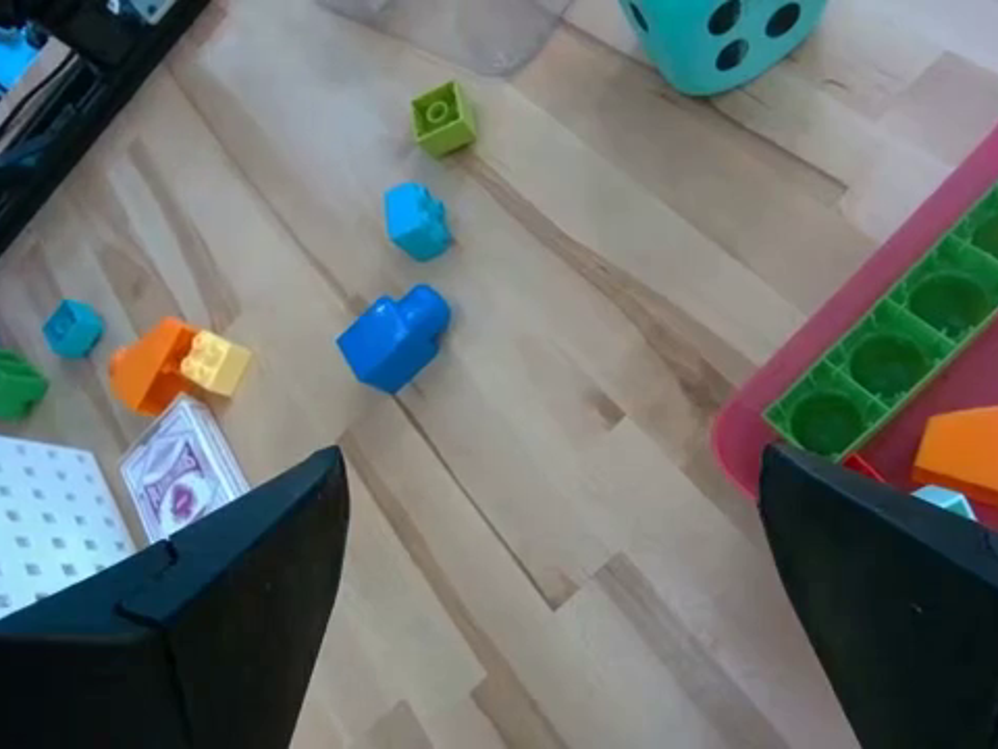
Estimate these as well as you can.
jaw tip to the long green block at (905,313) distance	198 mm
